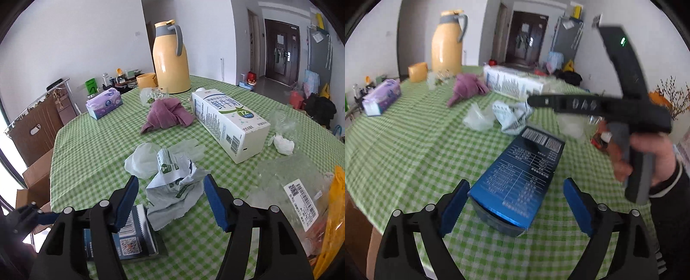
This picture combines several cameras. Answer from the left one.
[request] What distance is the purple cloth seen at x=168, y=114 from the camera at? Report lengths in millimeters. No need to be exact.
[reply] 303mm
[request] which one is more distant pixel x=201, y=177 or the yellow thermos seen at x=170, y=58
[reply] the yellow thermos seen at x=170, y=58
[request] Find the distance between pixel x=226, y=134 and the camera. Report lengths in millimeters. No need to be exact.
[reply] 233mm
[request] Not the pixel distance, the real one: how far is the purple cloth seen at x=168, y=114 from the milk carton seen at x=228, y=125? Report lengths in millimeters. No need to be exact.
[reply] 143mm
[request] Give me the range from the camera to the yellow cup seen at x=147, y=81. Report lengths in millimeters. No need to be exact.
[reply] 563mm
